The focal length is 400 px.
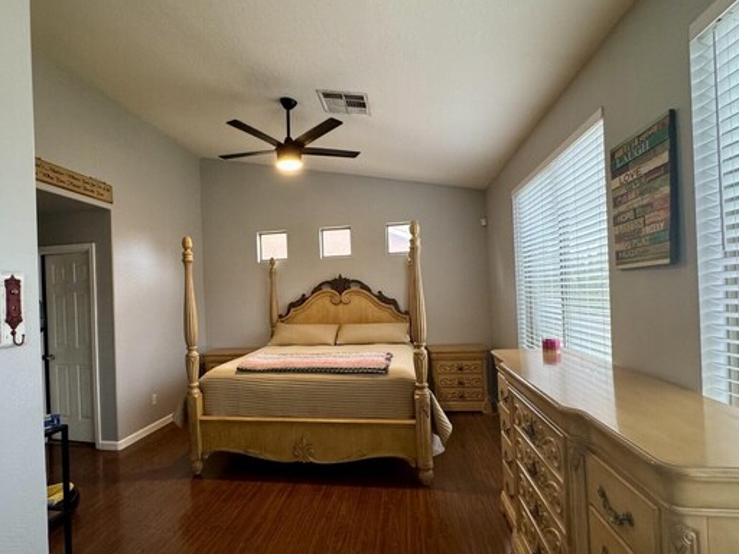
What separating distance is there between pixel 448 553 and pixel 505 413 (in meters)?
0.79

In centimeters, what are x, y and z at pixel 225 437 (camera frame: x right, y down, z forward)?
(-112, 125, 295)

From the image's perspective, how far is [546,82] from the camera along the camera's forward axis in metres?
2.56

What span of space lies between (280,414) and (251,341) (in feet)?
7.92

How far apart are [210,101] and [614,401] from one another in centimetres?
353

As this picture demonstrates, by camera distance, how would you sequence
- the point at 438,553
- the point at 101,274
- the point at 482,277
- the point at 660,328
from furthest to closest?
the point at 482,277 → the point at 101,274 → the point at 438,553 → the point at 660,328

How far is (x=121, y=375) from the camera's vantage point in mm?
3540

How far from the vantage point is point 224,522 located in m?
2.31

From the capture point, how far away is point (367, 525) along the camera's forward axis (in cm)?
231

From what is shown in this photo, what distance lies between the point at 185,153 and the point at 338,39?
336 centimetres

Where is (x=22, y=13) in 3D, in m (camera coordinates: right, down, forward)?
(-1.12, -0.84, 1.22)

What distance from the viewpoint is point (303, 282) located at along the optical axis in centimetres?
518

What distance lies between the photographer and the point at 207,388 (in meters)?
3.01

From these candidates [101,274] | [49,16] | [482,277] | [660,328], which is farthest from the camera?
[482,277]

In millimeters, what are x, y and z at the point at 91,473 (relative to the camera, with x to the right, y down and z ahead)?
(-2245, 1593, 2956)

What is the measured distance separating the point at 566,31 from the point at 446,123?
119 centimetres

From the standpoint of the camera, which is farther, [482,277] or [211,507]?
[482,277]

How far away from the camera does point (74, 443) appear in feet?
11.6

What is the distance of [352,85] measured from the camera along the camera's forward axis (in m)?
2.80

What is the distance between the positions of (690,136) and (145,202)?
14.1 feet

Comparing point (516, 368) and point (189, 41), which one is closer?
point (516, 368)

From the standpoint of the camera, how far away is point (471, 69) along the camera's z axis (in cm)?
244

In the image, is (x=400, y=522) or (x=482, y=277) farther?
(x=482, y=277)
